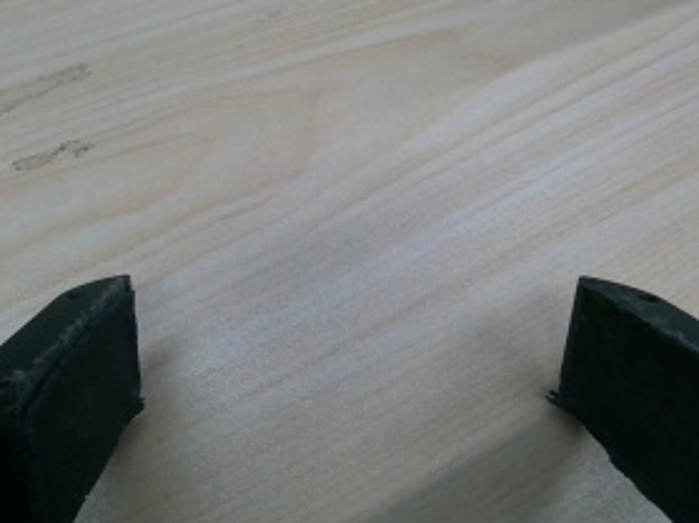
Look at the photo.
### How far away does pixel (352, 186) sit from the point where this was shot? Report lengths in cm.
12.9 centimeters or so.

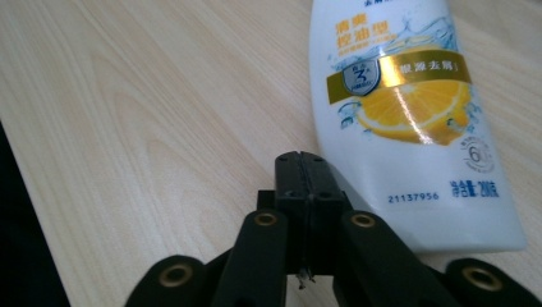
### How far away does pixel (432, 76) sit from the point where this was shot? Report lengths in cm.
9.5 centimeters or so.

